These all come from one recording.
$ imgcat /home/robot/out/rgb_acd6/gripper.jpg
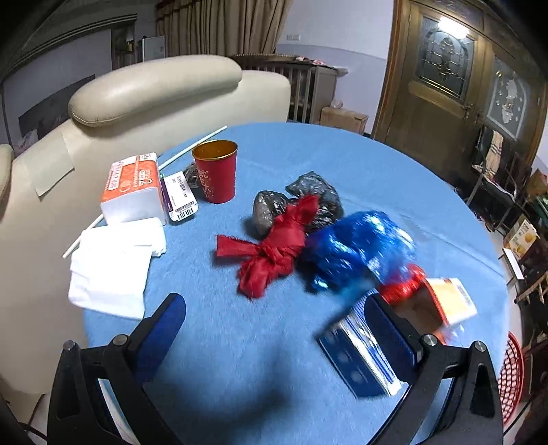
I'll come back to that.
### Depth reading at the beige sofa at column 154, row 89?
375 millimetres

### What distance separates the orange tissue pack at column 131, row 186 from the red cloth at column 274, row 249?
218 millimetres

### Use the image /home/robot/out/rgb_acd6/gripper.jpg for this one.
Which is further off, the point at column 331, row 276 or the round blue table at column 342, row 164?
the round blue table at column 342, row 164

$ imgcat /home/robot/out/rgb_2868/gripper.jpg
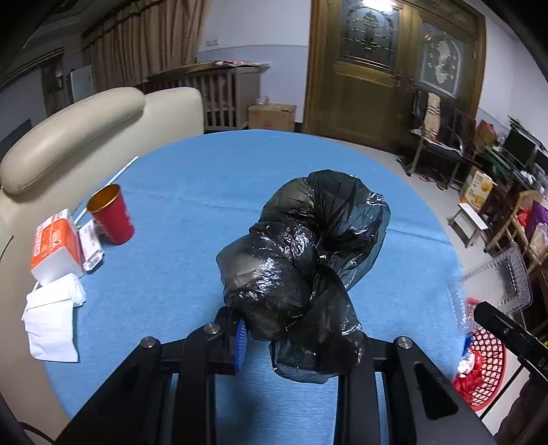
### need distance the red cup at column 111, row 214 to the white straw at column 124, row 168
343 millimetres

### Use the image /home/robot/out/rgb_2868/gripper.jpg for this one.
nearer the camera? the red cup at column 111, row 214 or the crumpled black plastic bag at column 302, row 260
the crumpled black plastic bag

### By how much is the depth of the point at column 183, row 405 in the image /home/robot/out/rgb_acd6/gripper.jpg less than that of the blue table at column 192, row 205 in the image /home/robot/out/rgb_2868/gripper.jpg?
239 millimetres

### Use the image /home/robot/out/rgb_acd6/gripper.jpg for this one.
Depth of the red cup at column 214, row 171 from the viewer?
282 millimetres

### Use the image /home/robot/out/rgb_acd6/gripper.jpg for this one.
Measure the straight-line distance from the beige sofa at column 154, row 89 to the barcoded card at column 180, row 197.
355 millimetres

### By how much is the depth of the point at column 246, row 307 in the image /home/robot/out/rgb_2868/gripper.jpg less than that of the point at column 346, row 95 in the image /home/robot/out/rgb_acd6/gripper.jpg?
1987 millimetres

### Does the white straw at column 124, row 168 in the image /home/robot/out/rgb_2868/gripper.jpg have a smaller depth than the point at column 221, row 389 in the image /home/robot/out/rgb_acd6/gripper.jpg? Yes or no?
no

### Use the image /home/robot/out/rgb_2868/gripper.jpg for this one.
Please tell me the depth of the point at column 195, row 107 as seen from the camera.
766 millimetres

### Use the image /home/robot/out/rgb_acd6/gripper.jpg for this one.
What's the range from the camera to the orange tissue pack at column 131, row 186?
244 millimetres

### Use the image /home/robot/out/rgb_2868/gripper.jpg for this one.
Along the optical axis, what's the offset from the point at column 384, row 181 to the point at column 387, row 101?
1408 millimetres

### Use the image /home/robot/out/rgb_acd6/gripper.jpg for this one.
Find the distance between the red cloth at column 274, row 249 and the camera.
223 millimetres

